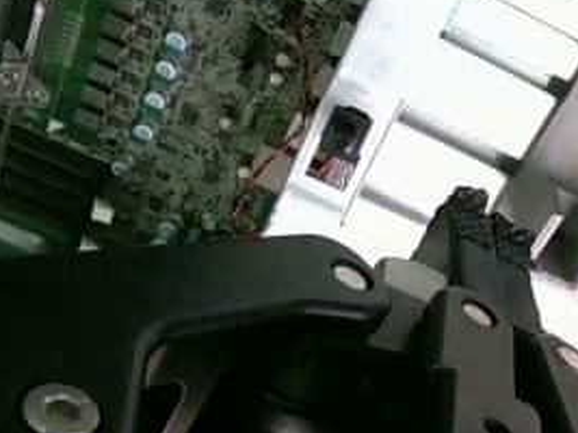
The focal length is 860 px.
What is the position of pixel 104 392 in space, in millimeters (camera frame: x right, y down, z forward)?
(-17, 16, 80)

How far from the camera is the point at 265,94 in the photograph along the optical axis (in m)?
0.36

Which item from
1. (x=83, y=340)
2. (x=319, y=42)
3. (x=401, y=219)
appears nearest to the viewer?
(x=83, y=340)

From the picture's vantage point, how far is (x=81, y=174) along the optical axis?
383mm

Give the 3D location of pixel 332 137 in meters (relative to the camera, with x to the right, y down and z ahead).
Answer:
(0.010, -0.018, 0.201)

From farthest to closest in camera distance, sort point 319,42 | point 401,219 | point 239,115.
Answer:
point 401,219 → point 239,115 → point 319,42

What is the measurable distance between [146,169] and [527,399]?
284 mm

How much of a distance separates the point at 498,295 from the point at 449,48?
235mm

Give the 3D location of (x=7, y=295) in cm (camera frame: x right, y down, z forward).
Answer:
(-2.7, 0.8, 8.8)

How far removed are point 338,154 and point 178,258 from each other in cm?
10.2

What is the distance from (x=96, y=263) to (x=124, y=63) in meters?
0.27

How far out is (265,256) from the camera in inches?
4.46

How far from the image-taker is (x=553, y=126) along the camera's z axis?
0.36 metres

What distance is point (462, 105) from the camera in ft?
1.20

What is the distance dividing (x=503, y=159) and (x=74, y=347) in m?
0.31

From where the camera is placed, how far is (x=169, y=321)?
93 mm

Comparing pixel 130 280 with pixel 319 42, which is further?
pixel 319 42

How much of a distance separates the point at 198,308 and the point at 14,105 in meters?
0.29

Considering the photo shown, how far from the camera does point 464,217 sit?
164mm

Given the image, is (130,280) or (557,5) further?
(557,5)

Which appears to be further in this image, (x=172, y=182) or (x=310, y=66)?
(x=172, y=182)

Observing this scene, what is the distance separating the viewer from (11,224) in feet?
1.31

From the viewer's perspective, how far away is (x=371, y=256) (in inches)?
15.94
